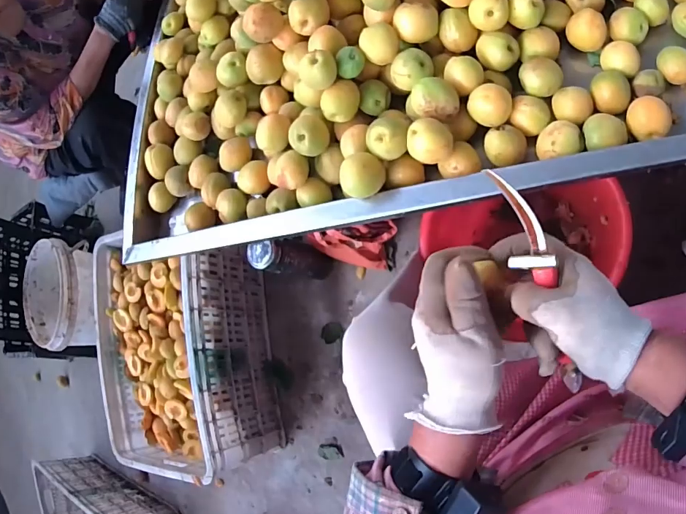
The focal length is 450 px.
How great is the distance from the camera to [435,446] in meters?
0.30

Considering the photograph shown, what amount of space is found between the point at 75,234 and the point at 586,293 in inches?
63.93

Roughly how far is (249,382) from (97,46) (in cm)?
74.1

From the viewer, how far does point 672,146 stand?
33.7cm

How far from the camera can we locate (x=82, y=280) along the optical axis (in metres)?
1.01

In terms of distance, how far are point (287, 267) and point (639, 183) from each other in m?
0.69

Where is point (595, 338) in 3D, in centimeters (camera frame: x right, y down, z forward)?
(15.8, 5.7, 25.2)

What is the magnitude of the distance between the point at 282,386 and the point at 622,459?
2.686 ft

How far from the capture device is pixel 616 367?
252 millimetres

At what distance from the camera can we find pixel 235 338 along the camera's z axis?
929 millimetres

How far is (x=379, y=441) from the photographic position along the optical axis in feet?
1.41

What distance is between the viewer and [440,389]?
30.5cm

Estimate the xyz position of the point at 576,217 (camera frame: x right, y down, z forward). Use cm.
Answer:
(42.7, -6.7, 74.7)

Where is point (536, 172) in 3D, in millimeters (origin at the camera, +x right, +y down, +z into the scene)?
(182, -79, 390)

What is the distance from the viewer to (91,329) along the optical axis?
3.343ft

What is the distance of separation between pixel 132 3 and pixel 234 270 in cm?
59.9

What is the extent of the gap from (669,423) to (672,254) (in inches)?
25.45

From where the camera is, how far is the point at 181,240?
58.2cm
